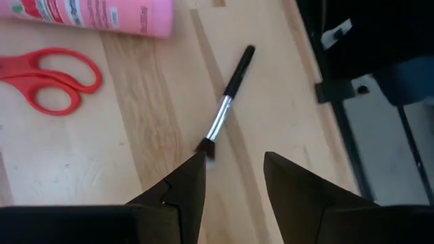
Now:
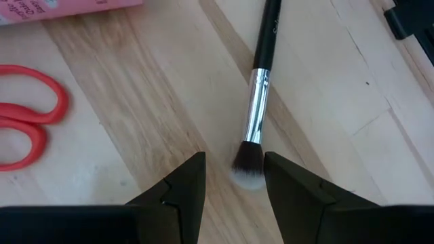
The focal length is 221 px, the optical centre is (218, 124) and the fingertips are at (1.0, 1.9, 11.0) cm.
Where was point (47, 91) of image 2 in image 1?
[90, 72]
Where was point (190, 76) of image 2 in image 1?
[182, 89]
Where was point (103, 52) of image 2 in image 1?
[131, 59]
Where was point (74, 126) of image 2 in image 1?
[100, 99]
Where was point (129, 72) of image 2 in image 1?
[144, 76]
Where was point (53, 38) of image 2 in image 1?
[103, 43]
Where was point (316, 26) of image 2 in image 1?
[270, 80]
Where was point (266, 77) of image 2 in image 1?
[229, 102]
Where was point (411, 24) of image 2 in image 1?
[330, 96]
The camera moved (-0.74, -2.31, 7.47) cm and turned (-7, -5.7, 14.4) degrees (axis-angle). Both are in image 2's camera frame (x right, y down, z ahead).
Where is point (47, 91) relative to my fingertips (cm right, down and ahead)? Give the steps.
Match in image 1: (90, 72)
Lens distortion: small
With the camera's turn undone = (90, 72) rotated by (7, 5.7, -14.4) degrees = (103, 77)
Shift in x = 103 − 47 = 56 px
Pixels from centre = 103 − 218 = -115 px
Depth = (focal length × move right − pixels from centre × move ahead) / shift = (221 × (-0.74) − (-115) × 7.47) / 56 = (-163.54 − (-859.05)) / 56 = 695.51 / 56 = 12.4 cm
Right of the camera ≈ -9.8 cm
Down from the camera ≈ -1.9 cm
Offset = (right, down, depth) − fingertips = (-9.8, -1.9, 12.4) − (1.0, 1.9, 11.0) = (-10.8, -3.8, 1.4) cm
Is that point where the fingertips would close? no
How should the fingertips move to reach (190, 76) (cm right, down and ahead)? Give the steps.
Match in image 1: (182, 89)
Lens distortion: small
With the camera's turn undone = (182, 89) rotated by (7, 5.7, -14.4) degrees = (192, 69)
Shift in y = 69 − 76 = -7 px, too small to triangulate
Depth by eye ≈ 14.0 cm
Right of the camera = (x − centre x) × depth / focal length = (190 − 218) × 14.0 / 221 = -1.8 cm
Down from the camera = (y − centre y) × depth / focal length = (76 − 124) × 14.0 / 221 = -3.0 cm
Offset = (right, down, depth) − fingertips = (-1.8, -3.0, 14.0) − (1.0, 1.9, 11.0) = (-2.8, -4.9, 3.0) cm
Is that point where the fingertips would close? no
